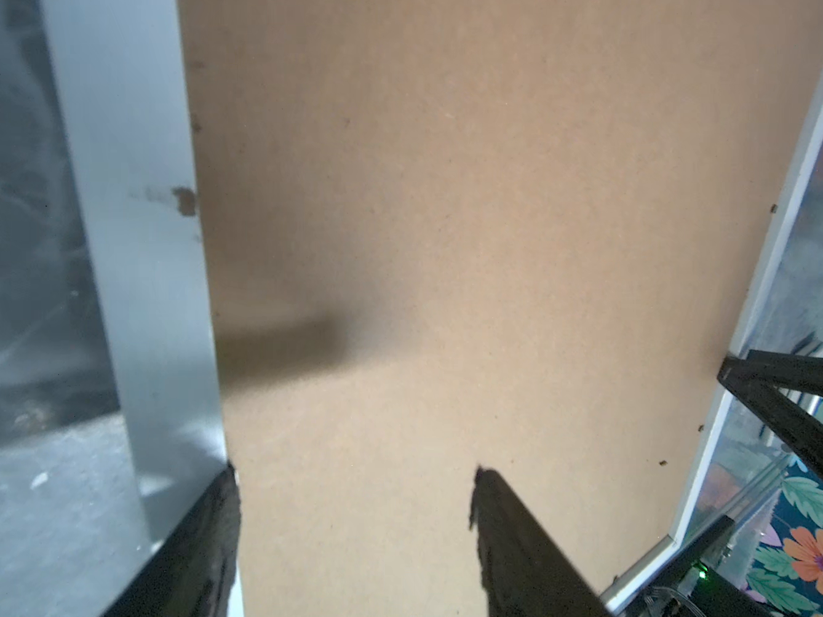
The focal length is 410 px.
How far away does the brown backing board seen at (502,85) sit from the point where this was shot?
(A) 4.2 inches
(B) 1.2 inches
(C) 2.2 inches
A
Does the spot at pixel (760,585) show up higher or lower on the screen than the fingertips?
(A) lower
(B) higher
A
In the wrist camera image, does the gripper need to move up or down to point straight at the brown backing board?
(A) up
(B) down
A
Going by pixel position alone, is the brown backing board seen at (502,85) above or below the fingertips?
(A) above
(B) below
A
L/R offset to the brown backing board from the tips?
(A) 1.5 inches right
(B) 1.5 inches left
A
